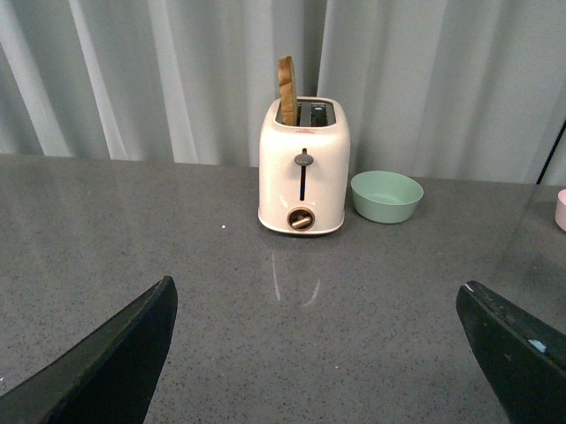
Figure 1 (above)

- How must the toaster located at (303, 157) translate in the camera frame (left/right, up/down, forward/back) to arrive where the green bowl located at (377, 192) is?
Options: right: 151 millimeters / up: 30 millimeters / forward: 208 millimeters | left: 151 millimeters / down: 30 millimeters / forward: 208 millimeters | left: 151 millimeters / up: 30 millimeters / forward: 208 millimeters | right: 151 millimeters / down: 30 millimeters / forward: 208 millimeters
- right: 151 millimeters / down: 30 millimeters / forward: 208 millimeters
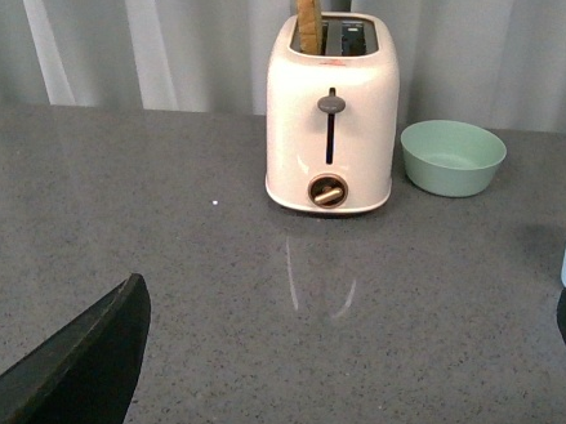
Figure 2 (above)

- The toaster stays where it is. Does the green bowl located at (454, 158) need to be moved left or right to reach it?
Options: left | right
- left
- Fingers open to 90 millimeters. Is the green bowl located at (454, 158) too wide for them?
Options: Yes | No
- Yes
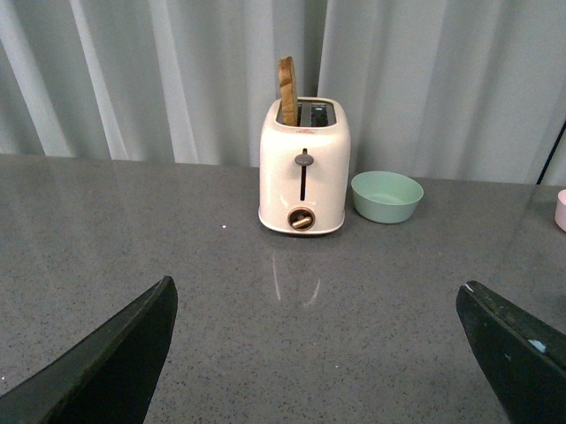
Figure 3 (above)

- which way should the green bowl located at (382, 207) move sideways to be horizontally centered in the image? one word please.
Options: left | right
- left
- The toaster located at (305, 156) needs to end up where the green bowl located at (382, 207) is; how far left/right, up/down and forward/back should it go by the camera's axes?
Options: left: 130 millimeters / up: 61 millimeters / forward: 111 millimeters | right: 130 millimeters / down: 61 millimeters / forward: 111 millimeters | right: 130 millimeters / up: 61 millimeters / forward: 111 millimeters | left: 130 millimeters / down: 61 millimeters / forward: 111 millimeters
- right: 130 millimeters / down: 61 millimeters / forward: 111 millimeters
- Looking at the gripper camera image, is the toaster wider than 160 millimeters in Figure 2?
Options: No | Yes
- No
